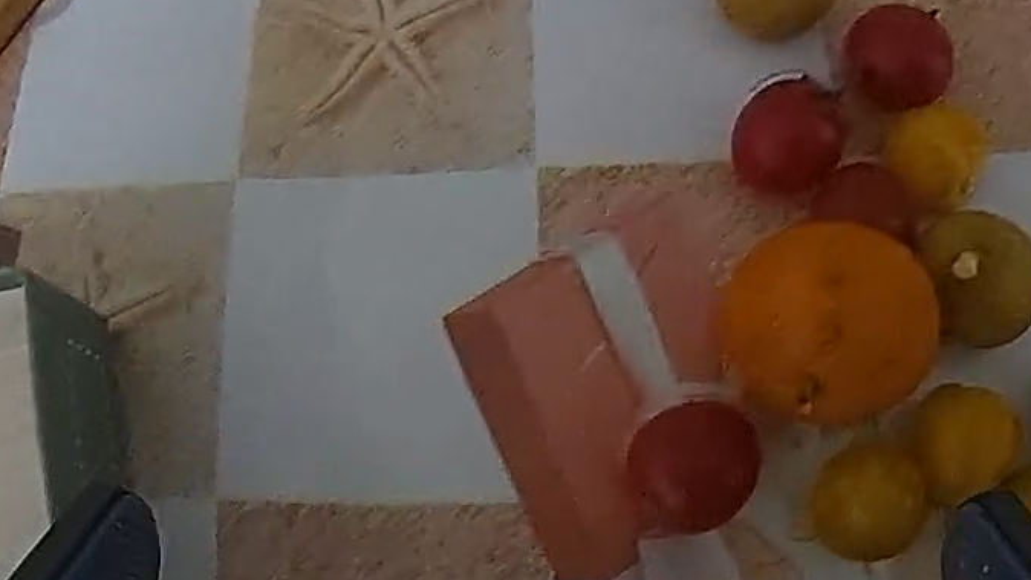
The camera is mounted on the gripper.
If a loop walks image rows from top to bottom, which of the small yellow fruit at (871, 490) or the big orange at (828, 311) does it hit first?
The big orange
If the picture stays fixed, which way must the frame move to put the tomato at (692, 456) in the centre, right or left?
Right
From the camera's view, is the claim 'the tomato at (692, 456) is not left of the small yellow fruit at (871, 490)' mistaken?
Yes
